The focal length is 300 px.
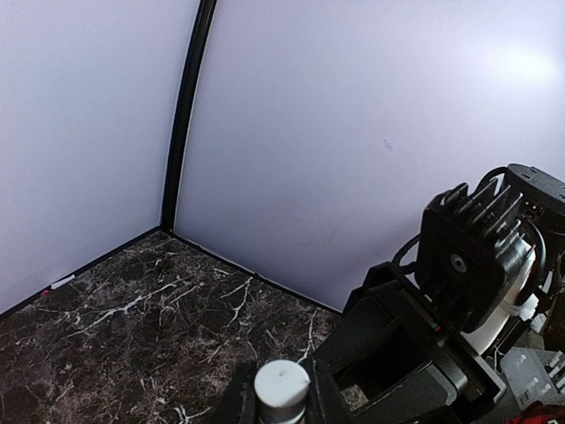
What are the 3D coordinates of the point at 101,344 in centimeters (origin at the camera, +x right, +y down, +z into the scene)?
(-30.0, 22.6, 42.8)

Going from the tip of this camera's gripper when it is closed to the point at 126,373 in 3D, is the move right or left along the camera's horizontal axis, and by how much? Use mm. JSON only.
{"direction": "left", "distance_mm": 242}

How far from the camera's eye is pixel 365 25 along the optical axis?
0.53 m

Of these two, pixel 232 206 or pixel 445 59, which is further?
pixel 232 206

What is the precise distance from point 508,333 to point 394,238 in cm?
43.0

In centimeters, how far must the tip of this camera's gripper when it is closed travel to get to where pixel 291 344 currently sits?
51.2

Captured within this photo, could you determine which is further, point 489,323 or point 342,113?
point 342,113

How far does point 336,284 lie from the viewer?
0.73 metres

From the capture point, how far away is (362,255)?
686 millimetres

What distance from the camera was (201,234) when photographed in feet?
2.79

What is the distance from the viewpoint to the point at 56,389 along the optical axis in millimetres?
323

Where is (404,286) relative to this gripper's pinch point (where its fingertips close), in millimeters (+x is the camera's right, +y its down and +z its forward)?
(64, -16, 51)

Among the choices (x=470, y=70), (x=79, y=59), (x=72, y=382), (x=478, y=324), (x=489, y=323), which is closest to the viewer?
(x=478, y=324)

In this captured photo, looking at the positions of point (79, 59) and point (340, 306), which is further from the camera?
point (340, 306)

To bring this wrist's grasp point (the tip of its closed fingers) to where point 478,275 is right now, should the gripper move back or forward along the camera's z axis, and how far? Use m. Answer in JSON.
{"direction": "back", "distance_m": 0.020}

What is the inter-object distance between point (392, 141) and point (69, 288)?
736 millimetres

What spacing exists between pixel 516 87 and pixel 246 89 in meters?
0.60

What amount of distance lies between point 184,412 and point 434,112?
0.70 metres

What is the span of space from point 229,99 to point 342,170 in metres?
0.32

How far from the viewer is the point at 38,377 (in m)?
0.32

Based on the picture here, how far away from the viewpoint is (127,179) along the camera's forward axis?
66.4 centimetres

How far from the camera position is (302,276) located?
0.76 meters

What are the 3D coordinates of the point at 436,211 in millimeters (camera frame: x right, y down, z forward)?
(47, 0, 81)

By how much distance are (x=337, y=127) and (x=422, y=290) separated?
56.3cm

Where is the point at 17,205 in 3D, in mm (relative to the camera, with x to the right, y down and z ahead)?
(-454, -14, 398)

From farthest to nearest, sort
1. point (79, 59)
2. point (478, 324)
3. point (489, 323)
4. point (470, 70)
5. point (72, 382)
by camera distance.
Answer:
point (470, 70) → point (79, 59) → point (72, 382) → point (489, 323) → point (478, 324)

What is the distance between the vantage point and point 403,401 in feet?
0.33
